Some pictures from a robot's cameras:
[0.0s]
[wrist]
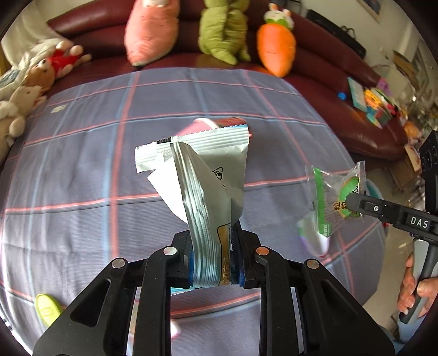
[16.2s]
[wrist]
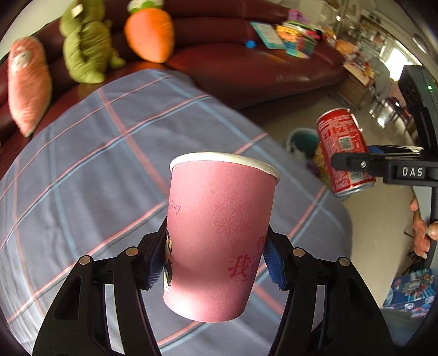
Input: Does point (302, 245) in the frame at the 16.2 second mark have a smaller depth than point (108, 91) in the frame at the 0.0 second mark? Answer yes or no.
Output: yes
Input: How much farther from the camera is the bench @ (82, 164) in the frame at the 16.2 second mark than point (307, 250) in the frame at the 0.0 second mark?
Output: 33 mm
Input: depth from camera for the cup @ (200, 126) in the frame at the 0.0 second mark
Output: about 195 mm
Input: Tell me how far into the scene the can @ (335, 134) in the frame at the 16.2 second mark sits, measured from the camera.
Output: about 142 mm
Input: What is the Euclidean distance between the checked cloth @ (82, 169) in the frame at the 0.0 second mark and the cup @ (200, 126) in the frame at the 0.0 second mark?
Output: about 199 mm
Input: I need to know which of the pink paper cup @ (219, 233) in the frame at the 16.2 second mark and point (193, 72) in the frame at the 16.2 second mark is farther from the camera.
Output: point (193, 72) in the frame at the 16.2 second mark
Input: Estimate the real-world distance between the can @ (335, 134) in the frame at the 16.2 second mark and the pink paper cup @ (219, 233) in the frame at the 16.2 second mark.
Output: about 161 mm
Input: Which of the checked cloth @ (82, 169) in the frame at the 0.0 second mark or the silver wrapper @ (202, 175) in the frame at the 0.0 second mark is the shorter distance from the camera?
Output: the silver wrapper
